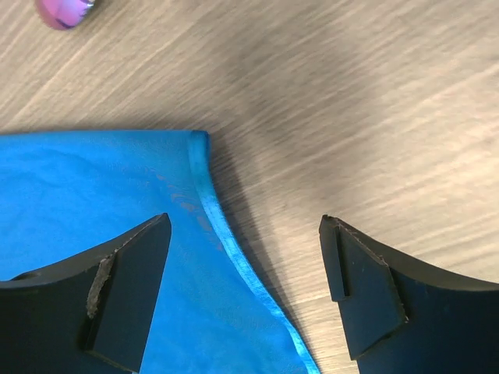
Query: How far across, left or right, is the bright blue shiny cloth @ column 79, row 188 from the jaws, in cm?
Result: 12.8 cm to the left
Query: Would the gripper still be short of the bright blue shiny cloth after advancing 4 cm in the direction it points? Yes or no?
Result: Yes
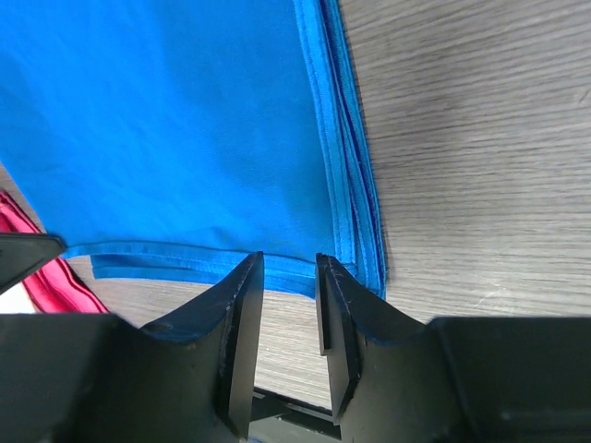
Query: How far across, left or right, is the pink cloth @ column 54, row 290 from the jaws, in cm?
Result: 25.4 cm to the left
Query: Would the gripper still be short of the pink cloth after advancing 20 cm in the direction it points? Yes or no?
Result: No
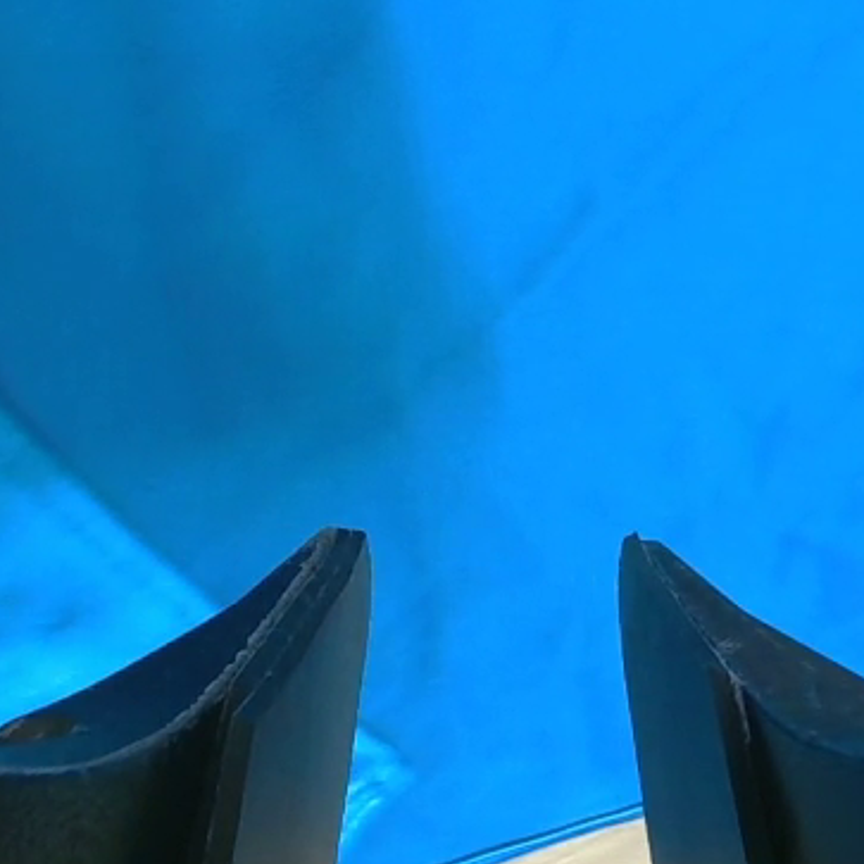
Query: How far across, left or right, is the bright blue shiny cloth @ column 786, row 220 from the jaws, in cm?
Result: 6.5 cm to the right
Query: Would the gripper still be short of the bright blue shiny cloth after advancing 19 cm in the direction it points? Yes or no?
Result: No
